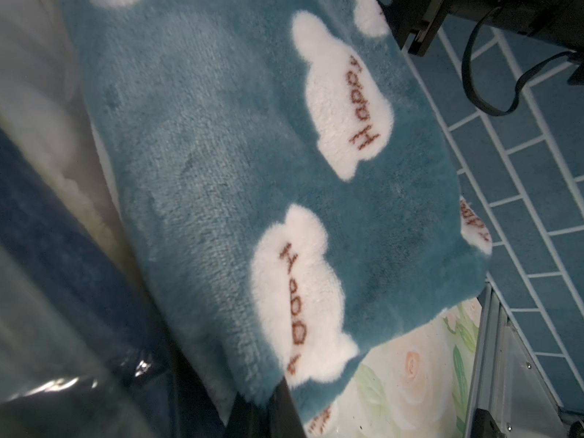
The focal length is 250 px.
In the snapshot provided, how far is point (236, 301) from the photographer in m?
0.08

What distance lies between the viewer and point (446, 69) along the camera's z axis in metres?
0.36

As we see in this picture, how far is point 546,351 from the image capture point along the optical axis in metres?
0.47

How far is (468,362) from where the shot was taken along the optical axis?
1.144 ft

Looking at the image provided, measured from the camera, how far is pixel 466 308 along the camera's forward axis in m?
0.39

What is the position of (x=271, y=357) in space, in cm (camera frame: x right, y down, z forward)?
(-0.7, 4.2, 7.7)

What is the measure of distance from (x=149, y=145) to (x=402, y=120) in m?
0.15

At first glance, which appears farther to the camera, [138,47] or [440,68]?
[440,68]

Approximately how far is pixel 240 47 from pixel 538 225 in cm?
46.1

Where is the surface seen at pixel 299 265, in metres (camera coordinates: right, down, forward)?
(0.003, 0.019, 0.105)

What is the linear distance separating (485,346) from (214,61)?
49.1 cm

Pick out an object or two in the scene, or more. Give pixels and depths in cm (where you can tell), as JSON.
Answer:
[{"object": "vacuum bag", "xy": [12, 303]}, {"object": "blanket", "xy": [222, 170], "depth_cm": 9.1}]

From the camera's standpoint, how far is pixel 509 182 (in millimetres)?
379

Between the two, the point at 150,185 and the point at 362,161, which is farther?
the point at 362,161

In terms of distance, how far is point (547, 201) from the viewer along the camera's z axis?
370 millimetres

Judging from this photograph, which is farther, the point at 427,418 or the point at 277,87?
the point at 427,418

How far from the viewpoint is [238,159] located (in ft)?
0.31

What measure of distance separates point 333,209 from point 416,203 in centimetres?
6.2
